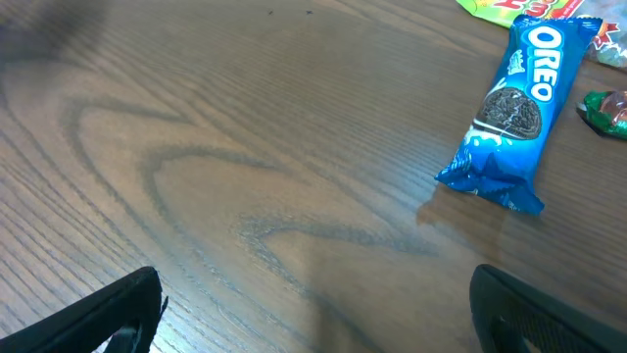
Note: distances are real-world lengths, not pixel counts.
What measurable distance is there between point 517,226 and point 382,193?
84 mm

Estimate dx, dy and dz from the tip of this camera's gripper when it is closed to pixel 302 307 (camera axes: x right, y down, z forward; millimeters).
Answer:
(-4, 38, 81)

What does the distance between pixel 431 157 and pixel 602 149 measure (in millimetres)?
118

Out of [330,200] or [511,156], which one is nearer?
[511,156]

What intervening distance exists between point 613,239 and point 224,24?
1.124 feet

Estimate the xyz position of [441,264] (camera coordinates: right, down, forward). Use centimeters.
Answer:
(7.6, 5.2, 18.4)

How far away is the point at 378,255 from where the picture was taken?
188 mm

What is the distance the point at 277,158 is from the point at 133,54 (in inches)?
7.18

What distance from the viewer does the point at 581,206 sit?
7.79 inches

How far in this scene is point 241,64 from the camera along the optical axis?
277 mm

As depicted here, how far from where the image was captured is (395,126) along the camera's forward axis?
23.6cm

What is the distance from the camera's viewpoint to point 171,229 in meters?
0.202

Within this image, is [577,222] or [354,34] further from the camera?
[354,34]

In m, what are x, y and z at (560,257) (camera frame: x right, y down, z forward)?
(0.145, 0.048, 0.183)

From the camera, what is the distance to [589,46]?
0.810ft

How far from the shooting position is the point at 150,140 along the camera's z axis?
0.239 m

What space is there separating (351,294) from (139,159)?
17.5 cm

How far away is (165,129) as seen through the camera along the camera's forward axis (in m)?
0.243

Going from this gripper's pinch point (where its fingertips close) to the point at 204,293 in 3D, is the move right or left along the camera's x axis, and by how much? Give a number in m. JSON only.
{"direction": "left", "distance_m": 0.061}

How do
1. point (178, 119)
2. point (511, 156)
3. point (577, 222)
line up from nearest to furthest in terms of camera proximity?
point (511, 156)
point (577, 222)
point (178, 119)

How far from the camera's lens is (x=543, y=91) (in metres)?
0.192

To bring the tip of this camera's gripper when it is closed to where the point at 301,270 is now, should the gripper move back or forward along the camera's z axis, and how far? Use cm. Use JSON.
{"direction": "forward", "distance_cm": 9.1}

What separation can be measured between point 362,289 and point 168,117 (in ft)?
0.635

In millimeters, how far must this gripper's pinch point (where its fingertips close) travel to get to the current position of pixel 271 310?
93

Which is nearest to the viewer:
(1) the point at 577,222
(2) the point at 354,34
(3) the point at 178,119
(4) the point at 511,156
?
(4) the point at 511,156

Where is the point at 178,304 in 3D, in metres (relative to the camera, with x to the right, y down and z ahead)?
(-0.075, 0.073, 0.179)
